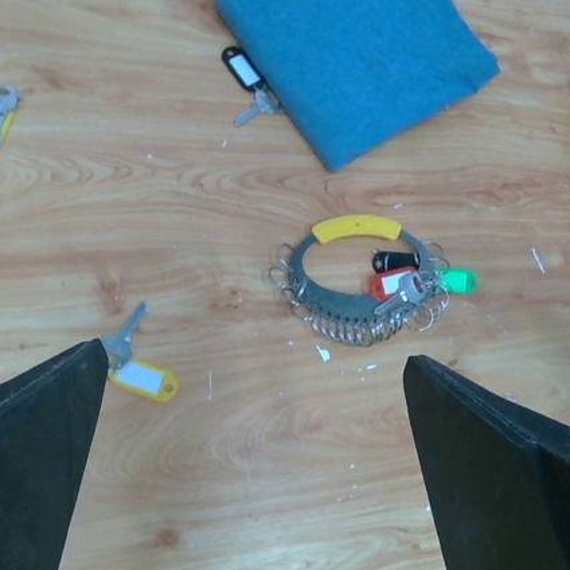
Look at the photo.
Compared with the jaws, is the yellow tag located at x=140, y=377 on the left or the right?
left

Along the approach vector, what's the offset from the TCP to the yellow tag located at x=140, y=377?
roughly 4.2 inches

